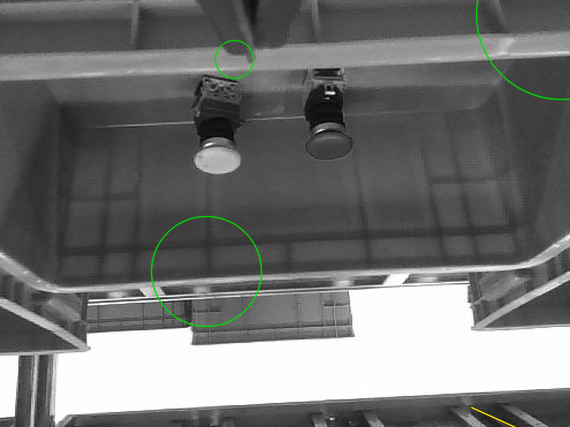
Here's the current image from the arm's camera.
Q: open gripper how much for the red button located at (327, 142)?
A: 3.8 centimetres
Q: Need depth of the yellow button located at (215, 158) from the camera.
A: 46.7 centimetres
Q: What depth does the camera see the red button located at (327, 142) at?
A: 45.8 centimetres
